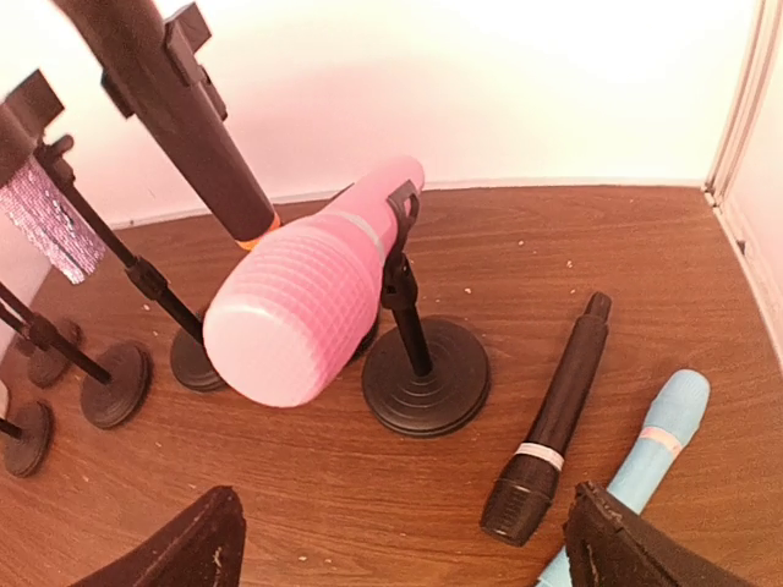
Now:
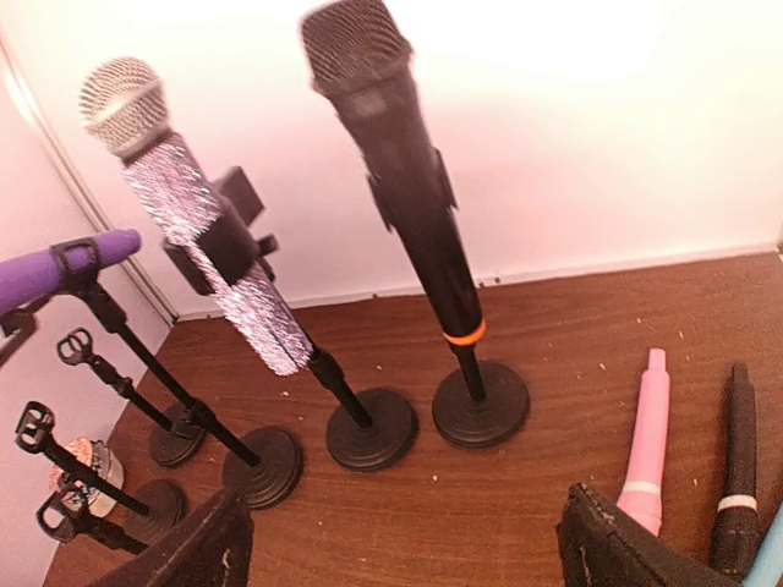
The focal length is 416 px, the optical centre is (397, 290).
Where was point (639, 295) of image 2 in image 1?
[526, 215]
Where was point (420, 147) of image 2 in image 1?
[134, 15]
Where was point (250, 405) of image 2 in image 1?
[115, 321]
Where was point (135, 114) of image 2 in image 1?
out of view
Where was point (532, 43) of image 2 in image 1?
out of view
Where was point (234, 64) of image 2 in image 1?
out of view
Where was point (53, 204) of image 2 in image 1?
out of view
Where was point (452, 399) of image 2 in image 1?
hidden
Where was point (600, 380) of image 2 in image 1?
[462, 306]
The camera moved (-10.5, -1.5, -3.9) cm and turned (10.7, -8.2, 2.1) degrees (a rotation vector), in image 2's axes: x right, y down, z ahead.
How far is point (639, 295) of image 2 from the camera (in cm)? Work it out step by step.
Match in image 1: (526, 215)
Lens distortion: too large to triangulate
Depth ≈ 48.6 cm
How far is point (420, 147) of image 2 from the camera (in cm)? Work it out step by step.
Match in image 1: (134, 15)
Lens distortion: too large to triangulate
Depth ≈ 19.4 cm
